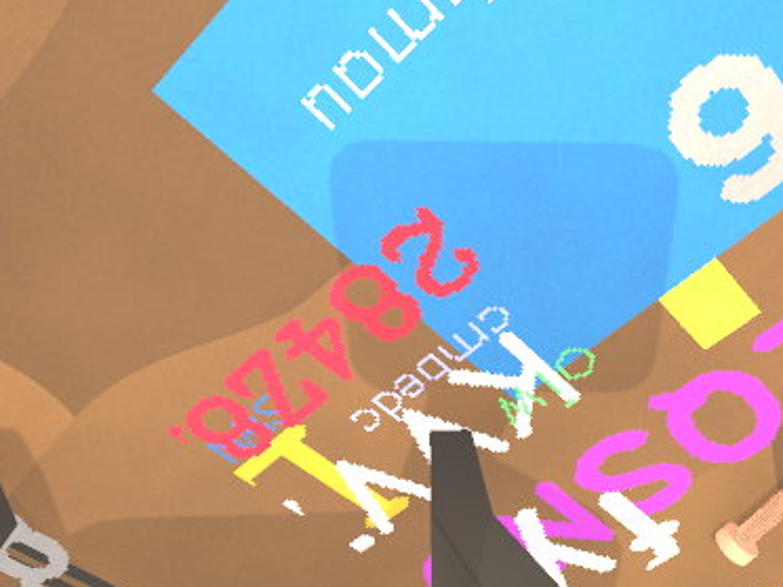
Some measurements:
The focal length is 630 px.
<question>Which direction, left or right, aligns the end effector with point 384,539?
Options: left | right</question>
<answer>right</answer>
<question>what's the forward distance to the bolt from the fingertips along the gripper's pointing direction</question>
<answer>5 mm</answer>
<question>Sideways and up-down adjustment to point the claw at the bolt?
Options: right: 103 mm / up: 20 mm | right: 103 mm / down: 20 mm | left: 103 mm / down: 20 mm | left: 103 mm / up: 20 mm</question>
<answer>right: 103 mm / down: 20 mm</answer>
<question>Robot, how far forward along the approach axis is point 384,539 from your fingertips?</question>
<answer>9 mm</answer>
